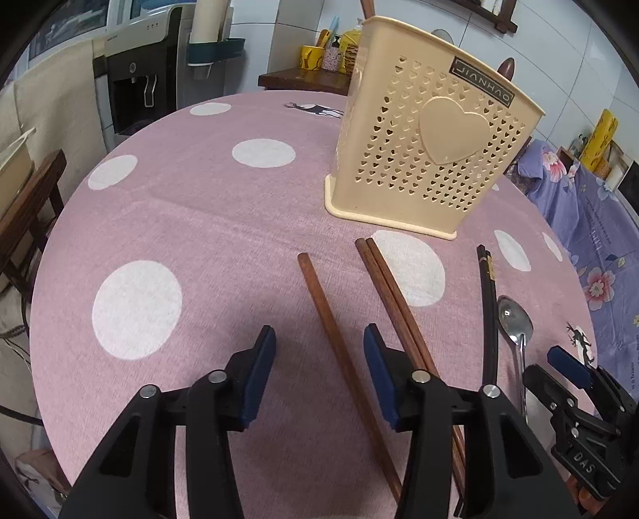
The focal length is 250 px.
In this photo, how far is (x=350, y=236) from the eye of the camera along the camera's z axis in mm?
185

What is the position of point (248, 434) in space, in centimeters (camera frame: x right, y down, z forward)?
(-3.4, 8.0, 9.4)

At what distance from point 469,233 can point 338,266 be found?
0.538 feet

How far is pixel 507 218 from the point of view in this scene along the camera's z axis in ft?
0.929

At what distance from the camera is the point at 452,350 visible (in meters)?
0.142

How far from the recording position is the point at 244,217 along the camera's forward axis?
0.576 feet

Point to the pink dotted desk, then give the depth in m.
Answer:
(192, 224), 0.162 m

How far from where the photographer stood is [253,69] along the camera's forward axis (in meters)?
0.574

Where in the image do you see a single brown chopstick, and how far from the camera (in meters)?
(340, 351), 0.128 meters

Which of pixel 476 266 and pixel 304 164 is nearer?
pixel 476 266

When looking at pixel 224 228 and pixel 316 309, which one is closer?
pixel 316 309

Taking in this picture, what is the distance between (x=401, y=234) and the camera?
197mm

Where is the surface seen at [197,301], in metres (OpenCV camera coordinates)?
(-0.072, 0.020, 0.130)

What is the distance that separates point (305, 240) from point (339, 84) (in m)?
0.670

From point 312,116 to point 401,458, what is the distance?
42.2 cm

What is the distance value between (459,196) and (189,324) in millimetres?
214

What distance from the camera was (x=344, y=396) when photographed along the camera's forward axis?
0.115 metres

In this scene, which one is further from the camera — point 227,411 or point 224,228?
point 224,228

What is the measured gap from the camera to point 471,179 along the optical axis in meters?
0.158
